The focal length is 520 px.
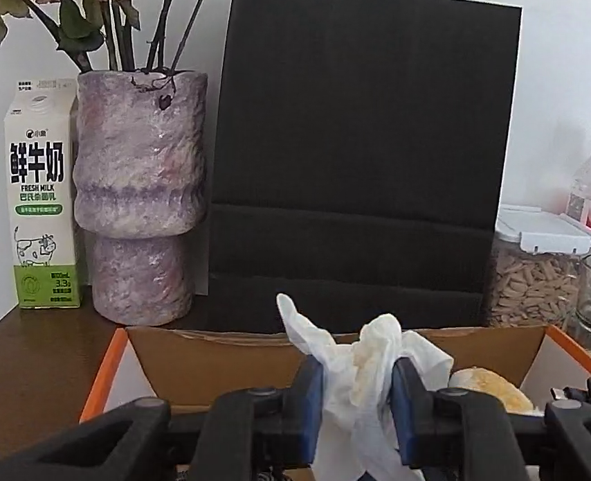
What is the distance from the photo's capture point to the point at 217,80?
518mm

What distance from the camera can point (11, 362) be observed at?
0.41m

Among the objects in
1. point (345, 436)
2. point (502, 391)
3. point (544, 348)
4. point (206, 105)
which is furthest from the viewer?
point (206, 105)

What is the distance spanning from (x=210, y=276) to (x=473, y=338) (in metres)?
0.24

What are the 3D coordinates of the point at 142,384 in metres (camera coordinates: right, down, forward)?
(-0.108, 0.098, 0.339)

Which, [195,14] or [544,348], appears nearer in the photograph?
[544,348]

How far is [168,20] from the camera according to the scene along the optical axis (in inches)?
19.76

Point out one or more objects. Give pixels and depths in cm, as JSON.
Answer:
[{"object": "milk carton", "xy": [42, 193], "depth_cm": 47.2}, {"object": "crumpled white tissue", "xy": [364, 401], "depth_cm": 13.6}, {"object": "black paper bag", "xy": [364, 152], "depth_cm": 43.7}, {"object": "orange cardboard box", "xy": [198, 366], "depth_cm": 35.4}]

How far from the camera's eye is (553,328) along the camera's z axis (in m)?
0.37

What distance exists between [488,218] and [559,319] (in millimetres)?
145

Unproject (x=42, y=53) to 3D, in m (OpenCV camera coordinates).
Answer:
(-0.302, -0.216, 0.527)

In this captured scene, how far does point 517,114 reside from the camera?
524mm

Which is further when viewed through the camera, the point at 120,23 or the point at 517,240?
the point at 517,240

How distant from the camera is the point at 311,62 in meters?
0.42

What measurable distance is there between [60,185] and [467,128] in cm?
38.7

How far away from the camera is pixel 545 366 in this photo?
369mm

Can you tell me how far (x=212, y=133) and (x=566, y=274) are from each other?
1.240 ft

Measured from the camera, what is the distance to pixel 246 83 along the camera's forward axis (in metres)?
0.43
